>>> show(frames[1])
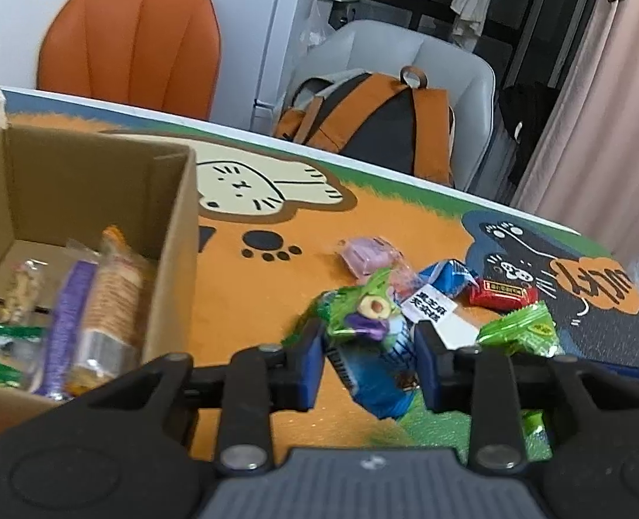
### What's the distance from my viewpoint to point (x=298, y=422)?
Approximately 248 mm.

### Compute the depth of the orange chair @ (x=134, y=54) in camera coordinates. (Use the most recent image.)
Approximately 957 mm.

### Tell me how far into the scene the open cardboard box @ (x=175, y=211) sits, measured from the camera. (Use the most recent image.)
Approximately 216 mm.

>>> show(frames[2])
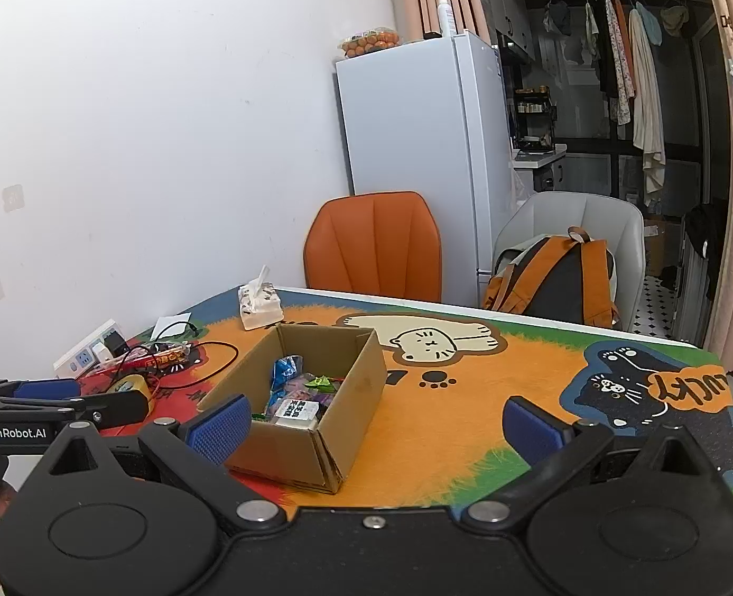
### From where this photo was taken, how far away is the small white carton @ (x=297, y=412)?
Approximately 421 mm.

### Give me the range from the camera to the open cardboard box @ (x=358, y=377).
Approximately 446 mm.

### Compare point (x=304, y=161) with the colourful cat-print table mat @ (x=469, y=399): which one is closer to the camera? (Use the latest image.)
The colourful cat-print table mat @ (x=469, y=399).

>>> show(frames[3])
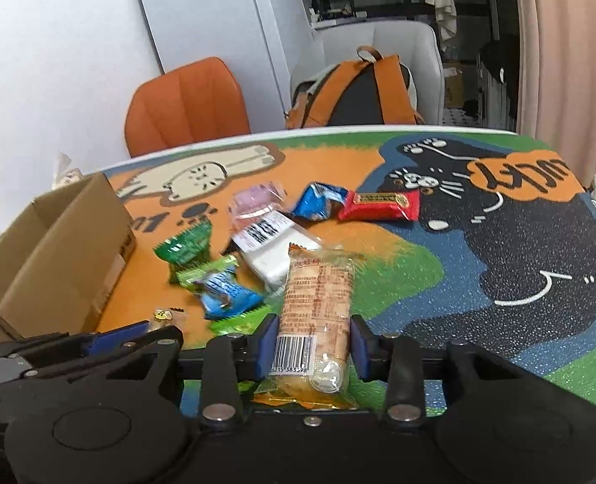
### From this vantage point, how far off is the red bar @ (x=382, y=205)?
Approximately 270 mm.

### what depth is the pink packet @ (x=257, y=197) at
Approximately 316 mm.

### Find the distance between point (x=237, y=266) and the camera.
Approximately 252 mm.

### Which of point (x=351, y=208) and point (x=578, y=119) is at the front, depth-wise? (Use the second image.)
Point (x=351, y=208).

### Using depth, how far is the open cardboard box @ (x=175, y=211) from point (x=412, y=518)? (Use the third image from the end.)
Approximately 196 mm.

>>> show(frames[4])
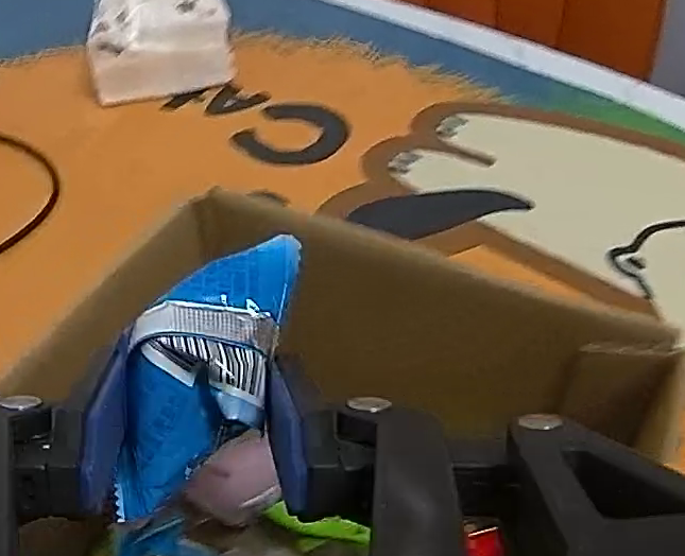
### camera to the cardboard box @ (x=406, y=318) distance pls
Approximately 232 mm.

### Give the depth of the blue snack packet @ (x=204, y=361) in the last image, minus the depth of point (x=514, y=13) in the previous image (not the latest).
-1372 mm.

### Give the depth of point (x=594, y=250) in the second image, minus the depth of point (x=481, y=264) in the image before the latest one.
650 mm.

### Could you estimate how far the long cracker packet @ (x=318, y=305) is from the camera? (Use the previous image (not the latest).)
Approximately 141 mm.

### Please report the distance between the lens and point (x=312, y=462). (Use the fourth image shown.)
Approximately 100 mm.

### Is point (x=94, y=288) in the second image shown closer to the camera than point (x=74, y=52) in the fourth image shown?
No.

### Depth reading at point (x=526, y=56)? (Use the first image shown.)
Approximately 2695 mm.

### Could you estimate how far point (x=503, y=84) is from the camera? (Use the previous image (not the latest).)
Approximately 1217 mm.

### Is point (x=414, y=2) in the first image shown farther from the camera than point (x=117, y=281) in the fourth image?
Yes.

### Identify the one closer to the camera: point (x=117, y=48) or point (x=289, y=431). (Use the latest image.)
Point (x=289, y=431).

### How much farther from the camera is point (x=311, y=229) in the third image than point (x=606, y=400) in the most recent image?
80 mm.

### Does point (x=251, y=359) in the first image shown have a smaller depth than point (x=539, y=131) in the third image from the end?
Yes.

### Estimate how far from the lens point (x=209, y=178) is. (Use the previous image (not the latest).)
Approximately 445 mm.

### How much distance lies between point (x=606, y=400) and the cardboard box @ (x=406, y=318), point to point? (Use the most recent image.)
Approximately 64 mm.

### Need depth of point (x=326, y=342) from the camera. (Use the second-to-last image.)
Approximately 127 mm.

